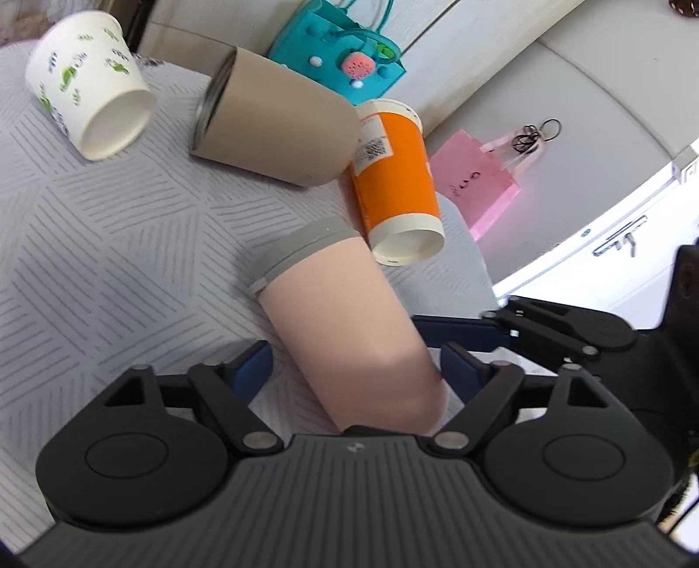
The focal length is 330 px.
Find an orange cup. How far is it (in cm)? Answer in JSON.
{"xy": [393, 184], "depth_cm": 23.8}
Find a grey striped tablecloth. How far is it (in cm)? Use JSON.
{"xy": [109, 262], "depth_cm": 12.2}
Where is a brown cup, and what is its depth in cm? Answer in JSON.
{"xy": [271, 127], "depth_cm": 17.1}
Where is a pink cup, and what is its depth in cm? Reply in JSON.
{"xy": [345, 337], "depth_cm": 13.2}
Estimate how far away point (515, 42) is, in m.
0.814
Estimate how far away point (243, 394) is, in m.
0.109
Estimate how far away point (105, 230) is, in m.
0.126
